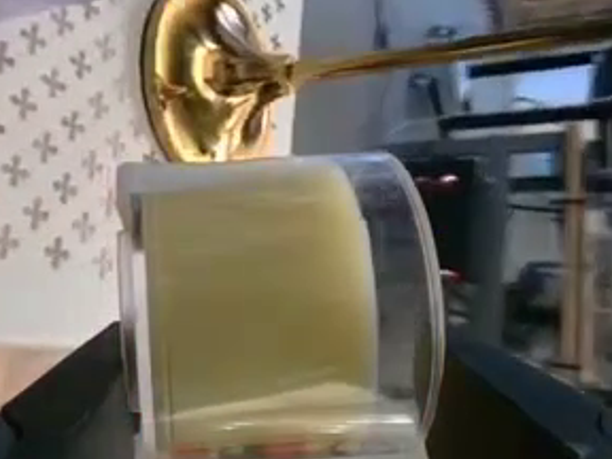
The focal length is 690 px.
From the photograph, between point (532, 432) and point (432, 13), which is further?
point (432, 13)

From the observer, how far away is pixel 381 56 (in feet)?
0.646

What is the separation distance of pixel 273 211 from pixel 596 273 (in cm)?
299.4

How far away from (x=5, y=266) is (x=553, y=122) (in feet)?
11.426

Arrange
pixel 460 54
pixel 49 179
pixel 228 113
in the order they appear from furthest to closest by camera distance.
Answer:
1. pixel 228 113
2. pixel 460 54
3. pixel 49 179

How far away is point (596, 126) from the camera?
3346mm

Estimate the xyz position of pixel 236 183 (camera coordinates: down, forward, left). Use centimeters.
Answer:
(-0.7, 10.2, 1.1)

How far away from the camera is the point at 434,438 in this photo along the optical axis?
97 millimetres

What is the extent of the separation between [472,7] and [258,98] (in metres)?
4.878

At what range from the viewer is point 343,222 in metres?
0.099

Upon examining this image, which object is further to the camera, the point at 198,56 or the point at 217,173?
the point at 198,56

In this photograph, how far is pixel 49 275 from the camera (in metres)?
0.159

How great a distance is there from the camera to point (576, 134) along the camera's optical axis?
3067mm

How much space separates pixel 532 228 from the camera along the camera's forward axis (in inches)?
129.31

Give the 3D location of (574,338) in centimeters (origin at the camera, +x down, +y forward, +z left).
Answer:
(40.6, 268.2, -98.1)

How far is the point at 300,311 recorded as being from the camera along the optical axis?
9.6 centimetres

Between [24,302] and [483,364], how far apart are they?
0.349ft

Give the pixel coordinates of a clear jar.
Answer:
(273, 315)
